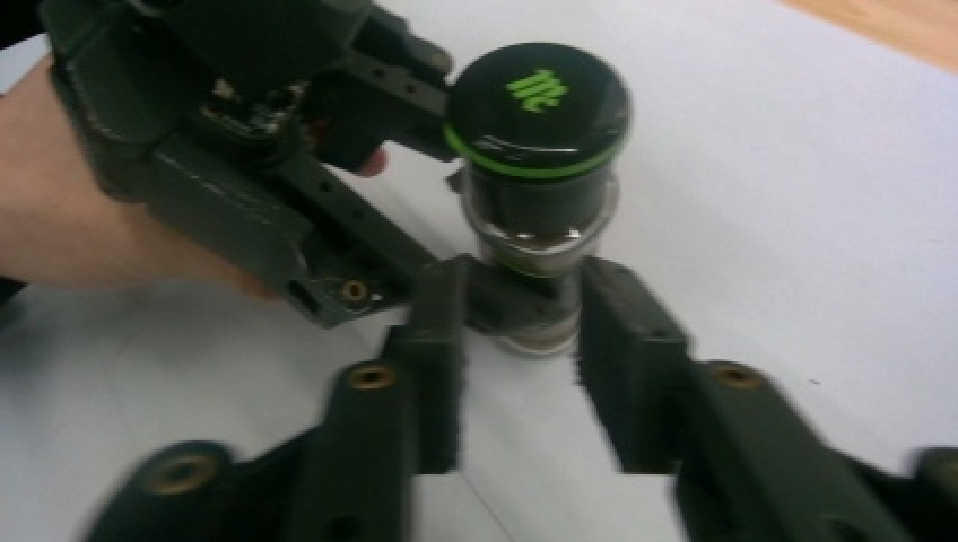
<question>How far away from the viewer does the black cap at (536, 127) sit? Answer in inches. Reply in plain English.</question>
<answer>From the lens, the black cap at (536, 127) is about 4.0 in away.</answer>
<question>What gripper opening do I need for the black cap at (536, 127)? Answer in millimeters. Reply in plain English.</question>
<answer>Measured across, the black cap at (536, 127) comes to 38 mm.</answer>
